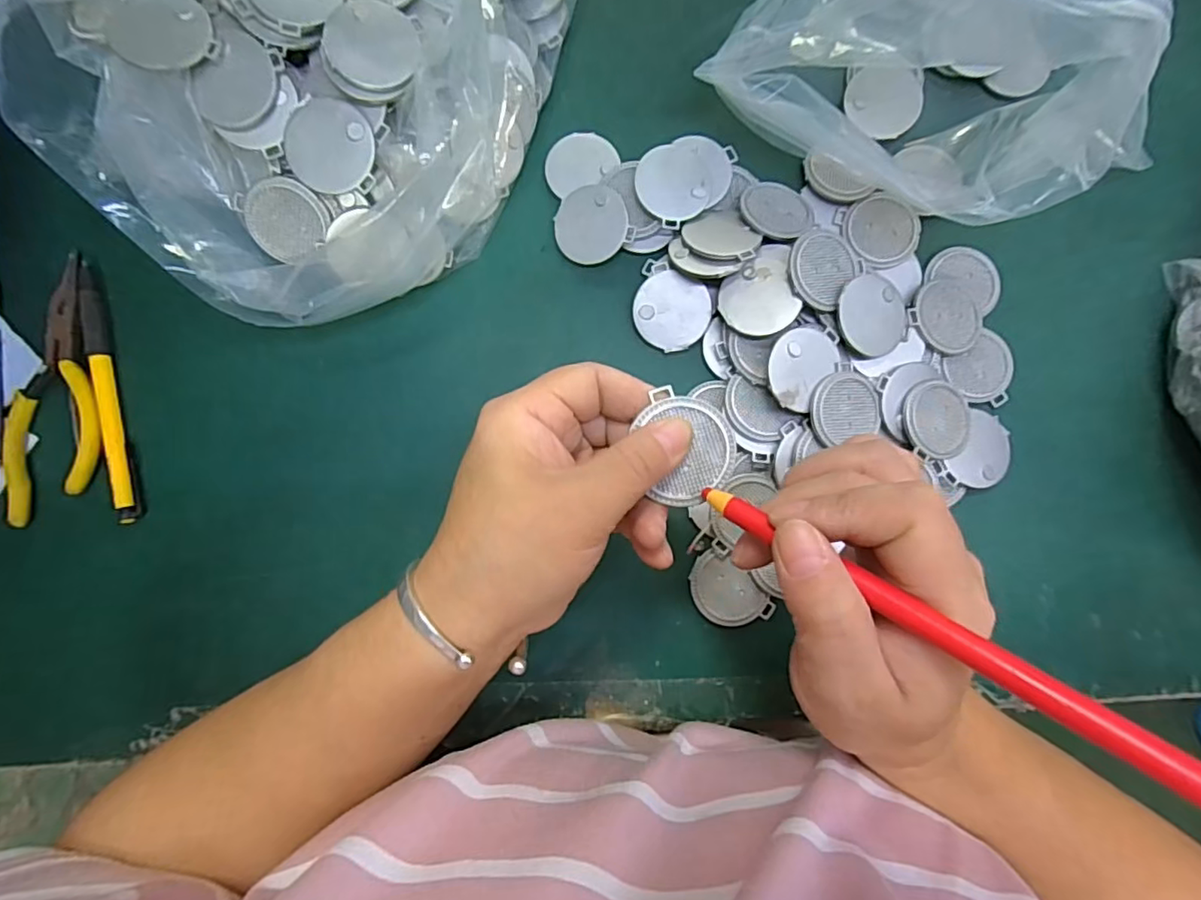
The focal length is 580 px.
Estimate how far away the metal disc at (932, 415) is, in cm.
29.9
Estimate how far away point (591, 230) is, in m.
0.312
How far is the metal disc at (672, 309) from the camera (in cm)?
31.2
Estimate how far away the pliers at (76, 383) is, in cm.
30.6
